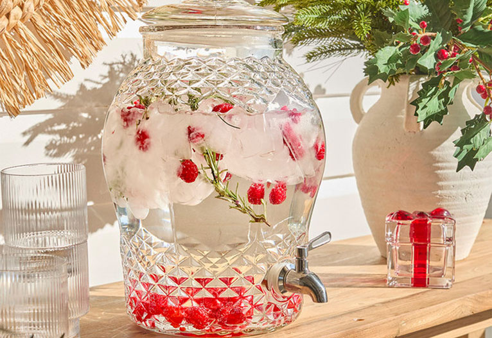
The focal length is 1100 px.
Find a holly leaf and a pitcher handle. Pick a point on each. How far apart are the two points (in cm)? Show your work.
Holly leaf: at (434, 100), depth: about 118.3 cm
Pitcher handle: at (360, 98), depth: about 137.3 cm
Gap across the image: about 6.2 cm
Depth gap = 137.3 - 118.3 = 19.0 cm
Straight-line distance = sqrt(gap across the image^2 + depth gap^2) = sqrt(6.2^2 + 19.0^2) = 20.0 cm
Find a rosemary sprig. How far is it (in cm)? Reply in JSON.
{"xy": [228, 192], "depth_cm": 104.5}
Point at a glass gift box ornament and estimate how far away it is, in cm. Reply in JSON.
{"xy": [421, 249], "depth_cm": 122.3}
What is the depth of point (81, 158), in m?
1.268
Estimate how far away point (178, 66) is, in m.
1.093
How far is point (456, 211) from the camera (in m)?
1.291
